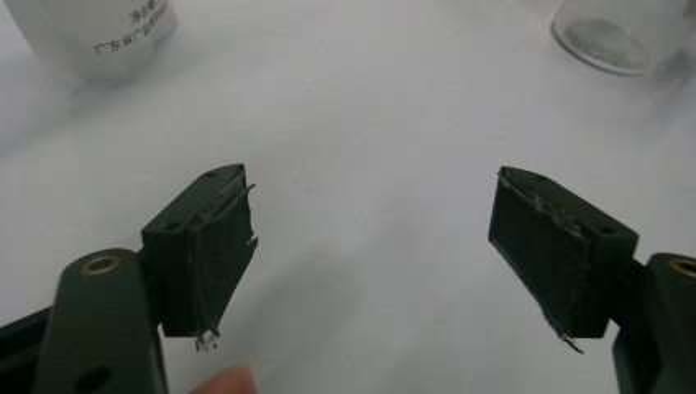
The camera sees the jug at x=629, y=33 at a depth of 0.230 meters.
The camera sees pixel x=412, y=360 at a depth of 0.123 meters.
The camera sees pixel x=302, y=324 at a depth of 0.125 meters.
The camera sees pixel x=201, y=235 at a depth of 0.071 meters.
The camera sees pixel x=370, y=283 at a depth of 0.137 meters.
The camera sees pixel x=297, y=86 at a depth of 0.193 meters.
